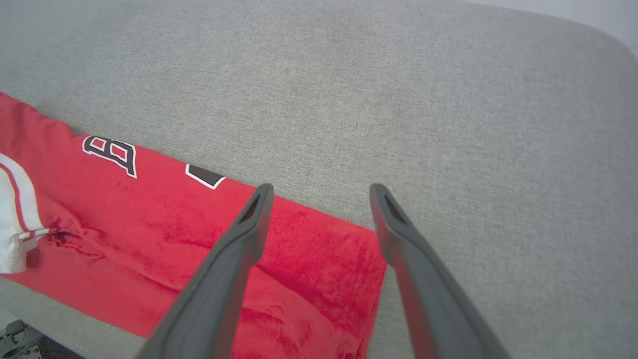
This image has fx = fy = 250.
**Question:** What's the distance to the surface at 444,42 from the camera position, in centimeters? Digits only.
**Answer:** 27.6

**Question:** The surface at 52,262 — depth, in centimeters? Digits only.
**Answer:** 20.1

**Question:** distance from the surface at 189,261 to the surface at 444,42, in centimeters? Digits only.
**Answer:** 34.3

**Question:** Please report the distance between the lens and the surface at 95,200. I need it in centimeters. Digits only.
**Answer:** 22.1

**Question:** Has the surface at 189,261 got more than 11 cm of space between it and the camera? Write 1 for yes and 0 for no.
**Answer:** 1

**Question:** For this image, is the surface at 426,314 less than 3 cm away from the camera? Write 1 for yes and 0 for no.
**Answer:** 0

